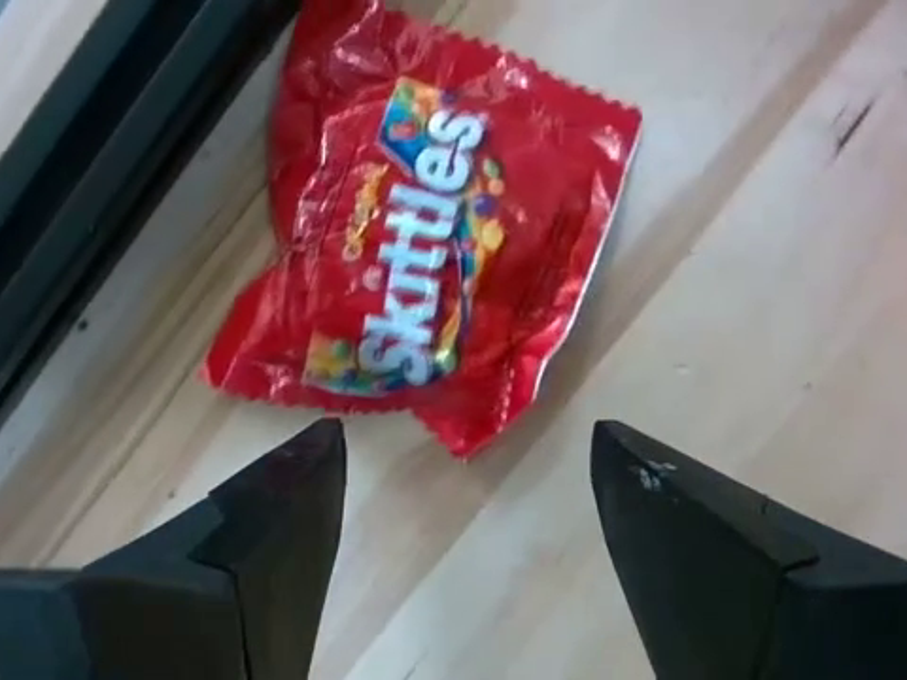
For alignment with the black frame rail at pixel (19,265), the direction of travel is left.
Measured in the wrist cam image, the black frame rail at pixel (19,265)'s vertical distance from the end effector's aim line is three centimetres up.
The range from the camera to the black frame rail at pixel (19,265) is eleven centimetres.
